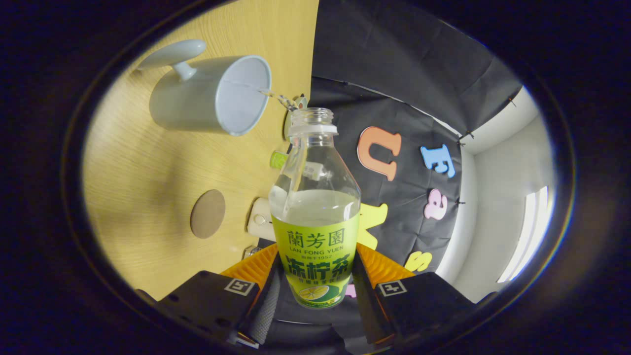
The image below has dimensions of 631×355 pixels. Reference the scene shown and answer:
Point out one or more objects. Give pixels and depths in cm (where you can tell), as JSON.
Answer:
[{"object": "pale blue-grey cup", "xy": [212, 96]}, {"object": "juice bottle", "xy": [316, 207], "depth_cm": 9.1}, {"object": "wood-grain table", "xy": [138, 188]}]

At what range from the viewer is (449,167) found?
0.887 metres

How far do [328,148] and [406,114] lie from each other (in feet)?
3.442

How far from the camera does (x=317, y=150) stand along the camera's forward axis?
0.334ft

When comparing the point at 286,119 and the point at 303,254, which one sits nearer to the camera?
the point at 303,254

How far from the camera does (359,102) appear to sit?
795 millimetres

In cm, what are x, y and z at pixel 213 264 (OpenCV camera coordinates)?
(-24.7, 22.2, 25.1)

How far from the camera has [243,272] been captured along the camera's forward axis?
8.3 cm

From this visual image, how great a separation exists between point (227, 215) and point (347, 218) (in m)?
0.321

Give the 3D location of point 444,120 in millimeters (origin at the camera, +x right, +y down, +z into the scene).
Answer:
(977, -543, 851)

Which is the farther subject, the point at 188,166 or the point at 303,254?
the point at 188,166

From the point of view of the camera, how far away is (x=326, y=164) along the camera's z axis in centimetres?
9.9

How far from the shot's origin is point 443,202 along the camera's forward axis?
85.0 cm

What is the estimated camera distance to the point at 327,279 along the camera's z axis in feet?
0.326

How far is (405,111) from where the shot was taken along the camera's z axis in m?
0.848

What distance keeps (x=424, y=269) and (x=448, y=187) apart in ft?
2.400

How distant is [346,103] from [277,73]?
0.602m
